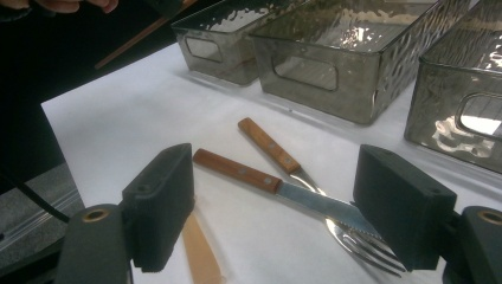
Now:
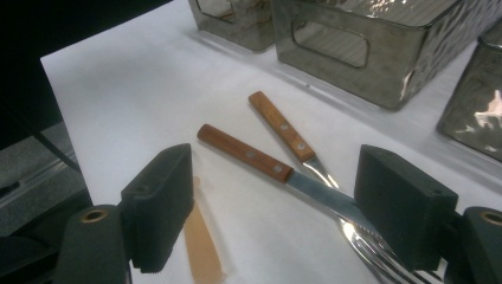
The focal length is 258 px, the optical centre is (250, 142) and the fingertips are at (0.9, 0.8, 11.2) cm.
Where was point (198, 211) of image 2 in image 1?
[197, 224]
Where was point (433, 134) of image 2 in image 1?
[402, 142]
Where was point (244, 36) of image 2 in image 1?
[231, 73]
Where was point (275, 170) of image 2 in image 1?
[265, 183]
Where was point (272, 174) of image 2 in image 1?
[263, 186]
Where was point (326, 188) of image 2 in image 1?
[312, 194]
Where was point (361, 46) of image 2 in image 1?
[332, 73]
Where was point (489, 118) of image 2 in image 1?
[444, 123]
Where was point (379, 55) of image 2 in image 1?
[347, 78]
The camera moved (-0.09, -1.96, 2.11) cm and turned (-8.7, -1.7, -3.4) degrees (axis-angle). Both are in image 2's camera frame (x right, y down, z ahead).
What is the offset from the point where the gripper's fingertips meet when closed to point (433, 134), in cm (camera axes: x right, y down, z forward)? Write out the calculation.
In image 1: (402, 142)
Lens distortion: small
Without the rotation = (402, 142) rotated by (8.7, 1.7, 3.4) degrees = (415, 112)
Shift in y = 112 − 134 = -22 px
Pixels from centre = 112 − 142 = -30 px
Depth = (focal length × move down − pixels from centre × move ahead) / shift = (258 × (-1.96) − (-30) × 2.11) / (-22) = (-505.68 − (-63.3)) / (-22) = -442.38 / (-22) = 20.1 cm
Right of the camera ≈ 14.5 cm
Down from the camera ≈ -0.7 cm
From the fingertips = (right, down, depth) − fingertips = (14.5, -0.7, 20.1) − (0.9, 0.8, 11.2) = (13.6, -1.5, 8.9) cm
Between the fingers? no
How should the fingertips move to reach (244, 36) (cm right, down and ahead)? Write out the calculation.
In image 1: (231, 73)
Lens distortion: small
Without the rotation = (231, 73) rotated by (8.7, 1.7, 3.4) degrees = (243, 28)
Shift in y = 28 − 36 = -8 px, too small to triangulate
Estimated depth ≈ 32.2 cm
Right of the camera ≈ -0.7 cm
Down from the camera ≈ -13.4 cm
From the fingertips = (right, down, depth) − fingertips = (-0.7, -13.4, 32.2) − (0.9, 0.8, 11.2) = (-1.6, -14.2, 21.0) cm
Between the fingers? no
